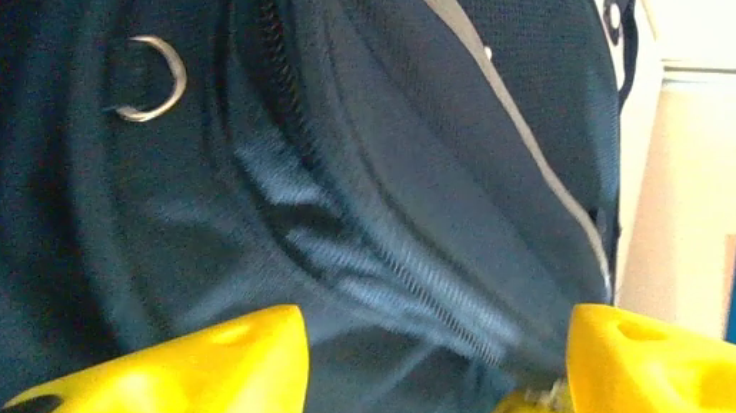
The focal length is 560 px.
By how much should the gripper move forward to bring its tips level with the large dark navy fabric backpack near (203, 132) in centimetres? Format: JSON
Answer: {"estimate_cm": 4.0}
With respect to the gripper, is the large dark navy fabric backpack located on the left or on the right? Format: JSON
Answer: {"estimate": "left"}
